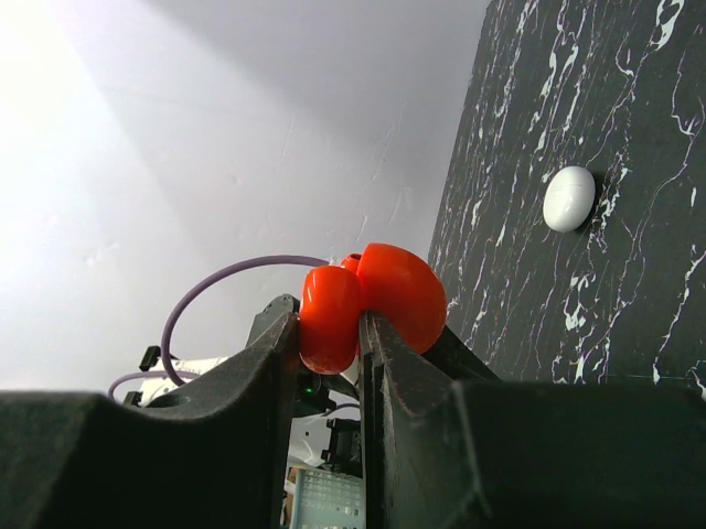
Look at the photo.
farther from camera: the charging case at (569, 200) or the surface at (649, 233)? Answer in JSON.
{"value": "charging case at (569, 200)"}
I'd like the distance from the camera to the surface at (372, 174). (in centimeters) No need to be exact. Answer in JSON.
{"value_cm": 88}
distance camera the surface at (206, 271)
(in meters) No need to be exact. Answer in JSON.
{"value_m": 0.94}
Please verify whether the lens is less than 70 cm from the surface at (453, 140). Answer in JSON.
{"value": false}
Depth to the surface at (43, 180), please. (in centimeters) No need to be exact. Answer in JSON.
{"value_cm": 89}
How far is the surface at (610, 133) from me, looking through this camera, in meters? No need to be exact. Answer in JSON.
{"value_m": 0.31}
